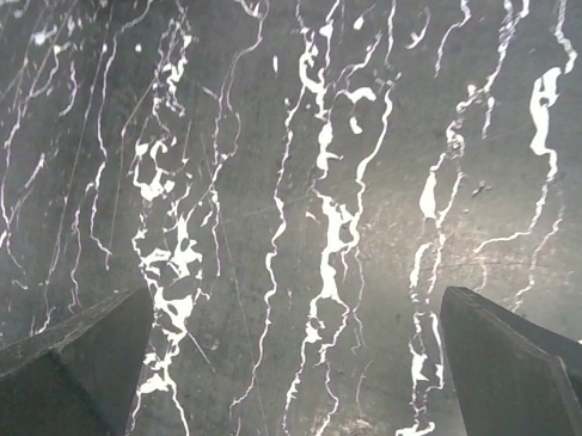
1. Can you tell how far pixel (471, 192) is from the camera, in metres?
0.306 metres.
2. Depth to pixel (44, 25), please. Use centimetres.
39.1 centimetres.
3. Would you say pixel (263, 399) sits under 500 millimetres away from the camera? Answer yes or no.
Yes.
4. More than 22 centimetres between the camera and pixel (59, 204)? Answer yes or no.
Yes.
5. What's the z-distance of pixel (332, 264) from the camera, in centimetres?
31.9 centimetres.
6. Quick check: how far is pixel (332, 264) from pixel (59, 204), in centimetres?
20.0 centimetres.
